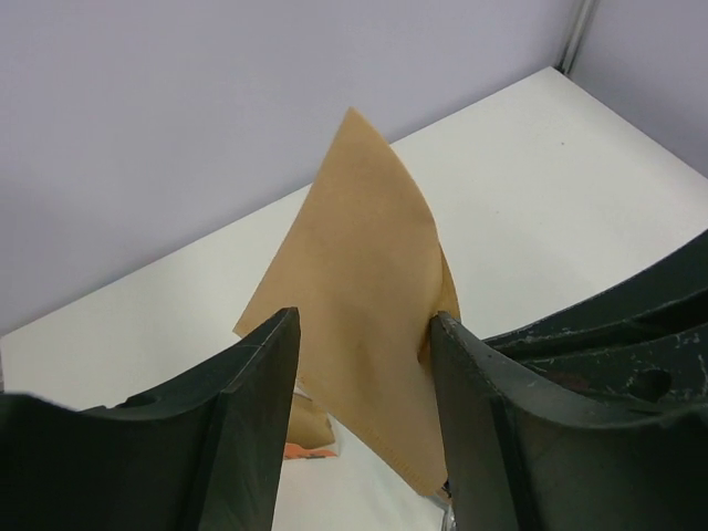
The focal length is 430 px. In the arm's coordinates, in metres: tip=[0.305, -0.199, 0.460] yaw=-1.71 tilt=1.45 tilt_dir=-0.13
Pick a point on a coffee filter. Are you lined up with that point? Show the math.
Coffee filter: pixel (361, 243)
Going straight down, the gripper lands at: (363, 325)
Offset right in the image: about 0.001 m
Offset up in the image: about 0.021 m
Image right, in the arm's axes = (cos(yaw), sin(yaw)) = (cos(-1.71), sin(-1.71)) = (-0.139, -0.990)
Image up, in the arm's axes = (-sin(yaw), cos(yaw)) = (0.990, -0.139)
Move = offset right * image right + offset up * image up = 0.001 * (-0.139, -0.990) + 0.021 * (0.990, -0.139) = (0.021, -0.004) m
Target = tip + move = (0.305, -0.199) + (0.021, -0.004) = (0.326, -0.203) m
Length of the move = sqrt(0.021^2 + (-0.004)^2) = 0.021 m
Lined up (within 0.02 m)? 0.021 >= 0.02, so no
